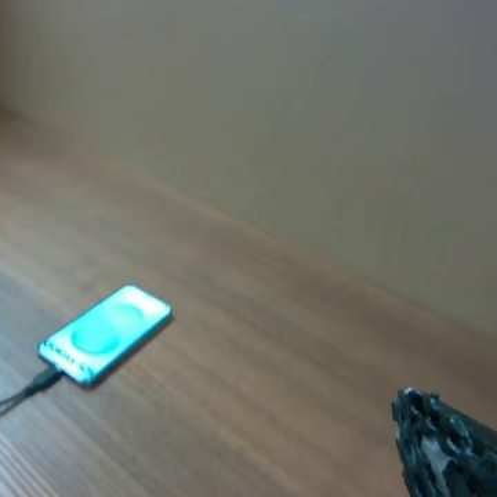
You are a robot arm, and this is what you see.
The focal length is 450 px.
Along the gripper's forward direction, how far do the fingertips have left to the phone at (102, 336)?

12.2 inches.

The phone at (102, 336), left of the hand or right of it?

Left.

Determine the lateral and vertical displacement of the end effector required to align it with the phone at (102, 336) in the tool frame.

3.3 inches to the left, 8.0 inches down.

